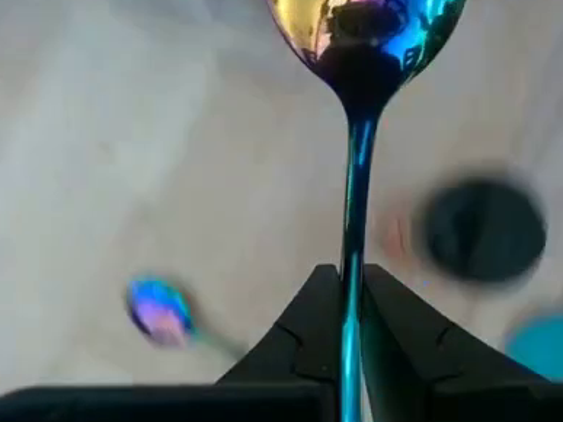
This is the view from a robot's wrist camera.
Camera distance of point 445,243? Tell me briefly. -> Looks like 10 inches.
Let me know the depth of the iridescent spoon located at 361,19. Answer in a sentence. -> The depth is 3 inches.
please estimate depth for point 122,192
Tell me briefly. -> Maybe 11 inches.
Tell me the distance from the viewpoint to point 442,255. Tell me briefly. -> Maybe 10 inches.
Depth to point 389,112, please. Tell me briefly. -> Around 11 inches.
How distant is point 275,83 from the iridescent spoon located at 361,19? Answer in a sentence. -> I get 8 inches.
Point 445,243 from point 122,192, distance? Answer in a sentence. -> It's about 7 inches.
